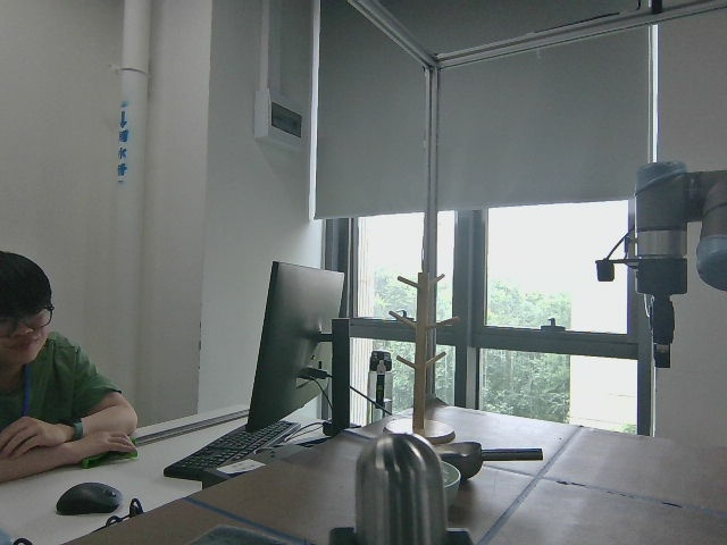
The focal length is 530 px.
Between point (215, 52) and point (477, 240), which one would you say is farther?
point (477, 240)

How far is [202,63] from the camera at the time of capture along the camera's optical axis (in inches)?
93.52

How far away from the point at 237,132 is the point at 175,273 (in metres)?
0.730

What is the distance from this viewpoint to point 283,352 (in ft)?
3.501

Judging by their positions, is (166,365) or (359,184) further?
(359,184)

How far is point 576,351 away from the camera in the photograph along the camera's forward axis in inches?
99.23

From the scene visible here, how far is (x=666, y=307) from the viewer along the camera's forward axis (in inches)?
33.33

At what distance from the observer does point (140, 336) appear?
8.190 ft

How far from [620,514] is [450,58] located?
1.169m

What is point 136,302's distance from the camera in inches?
97.71

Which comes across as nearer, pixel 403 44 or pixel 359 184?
pixel 403 44

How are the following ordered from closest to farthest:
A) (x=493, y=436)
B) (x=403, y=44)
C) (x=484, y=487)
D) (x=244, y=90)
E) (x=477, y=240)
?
(x=484, y=487)
(x=493, y=436)
(x=403, y=44)
(x=244, y=90)
(x=477, y=240)

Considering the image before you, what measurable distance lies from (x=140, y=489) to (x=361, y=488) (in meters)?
1.056

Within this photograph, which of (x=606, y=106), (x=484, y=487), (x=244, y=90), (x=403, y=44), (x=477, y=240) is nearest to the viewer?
(x=484, y=487)

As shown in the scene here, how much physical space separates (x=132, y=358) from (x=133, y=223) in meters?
0.631

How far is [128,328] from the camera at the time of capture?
2.448 meters

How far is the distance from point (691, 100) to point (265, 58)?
192.1 centimetres

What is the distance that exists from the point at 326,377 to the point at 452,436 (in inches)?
14.46

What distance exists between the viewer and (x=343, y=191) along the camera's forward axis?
115.90 inches

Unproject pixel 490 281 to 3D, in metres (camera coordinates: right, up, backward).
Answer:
(0.658, -0.028, -2.758)

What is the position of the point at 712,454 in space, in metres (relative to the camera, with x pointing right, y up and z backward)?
(0.679, -0.349, -1.023)

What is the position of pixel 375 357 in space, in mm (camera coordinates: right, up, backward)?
(30, -218, -1415)

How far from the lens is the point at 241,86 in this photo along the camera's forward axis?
2.542 metres
